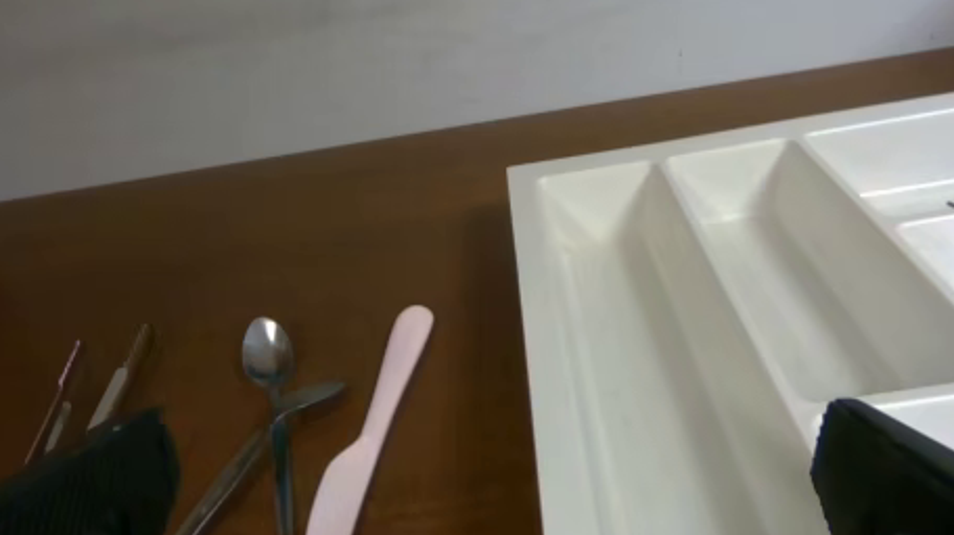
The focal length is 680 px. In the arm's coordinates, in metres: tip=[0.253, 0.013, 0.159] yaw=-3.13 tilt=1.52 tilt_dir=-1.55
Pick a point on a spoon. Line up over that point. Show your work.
Spoon: pixel (268, 347)
Going straight down, the gripper lands: below the picture
Offset right in the picture: about -0.152 m
Offset up in the picture: about 0.214 m
Picture right, in the arm's axes = (cos(yaw), sin(yaw)) = (cos(-3.13), sin(-3.13)) = (-1.000, -0.012)
Picture up, in the arm's axes = (-sin(yaw), cos(yaw)) = (0.012, -1.000)
Move = offset right * picture right + offset up * picture up = -0.152 * (-1.000, -0.012) + 0.214 * (0.012, -1.000) = (0.155, -0.212) m
Target = tip + move = (0.253, 0.013) + (0.155, -0.212) = (0.408, -0.199) m
Distance to move = sqrt(0.155^2 + (-0.212)^2) = 0.263 m
Lined up before moving (within 0.02 m)? 0.263 >= 0.02, so no
